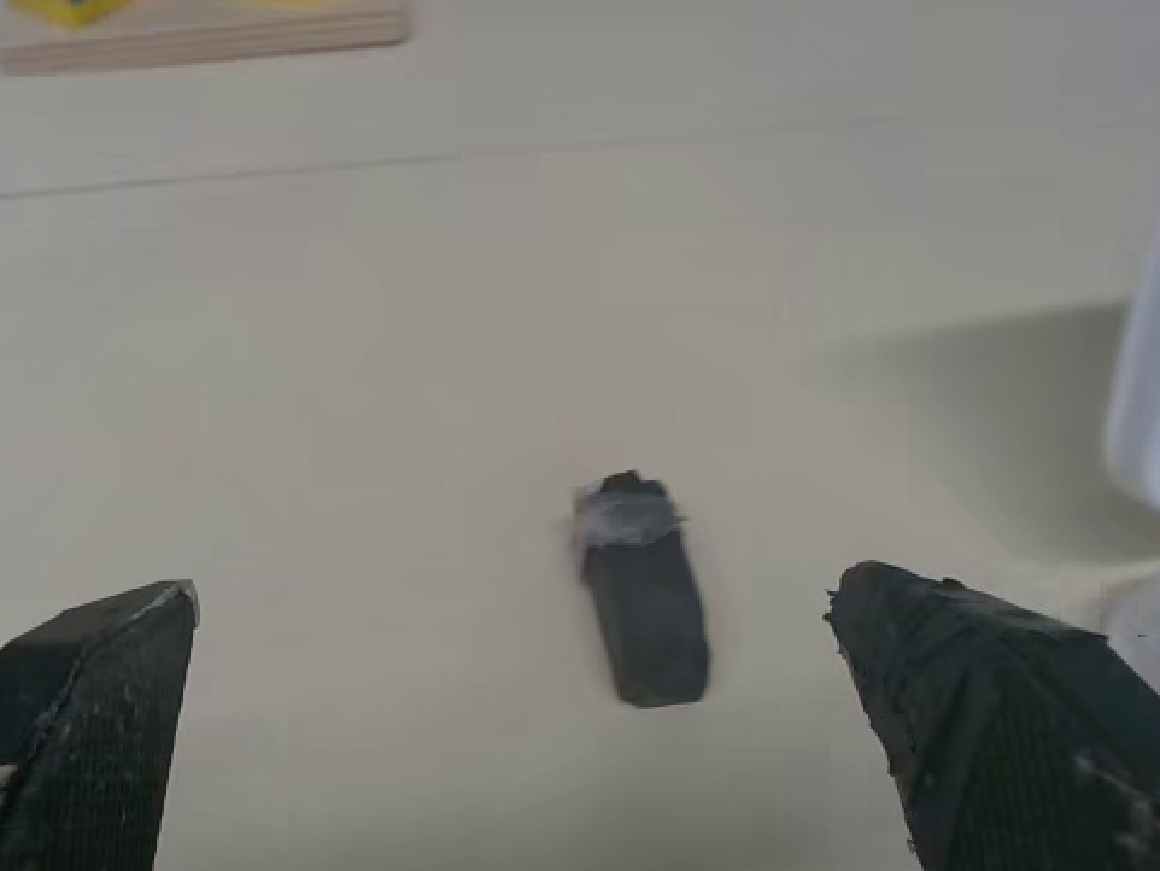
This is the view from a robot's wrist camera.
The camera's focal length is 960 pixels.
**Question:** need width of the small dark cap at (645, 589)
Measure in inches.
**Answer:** Probably around 0.7 inches.

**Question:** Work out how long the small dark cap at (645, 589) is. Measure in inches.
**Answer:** Somewhere around 1.7 inches.

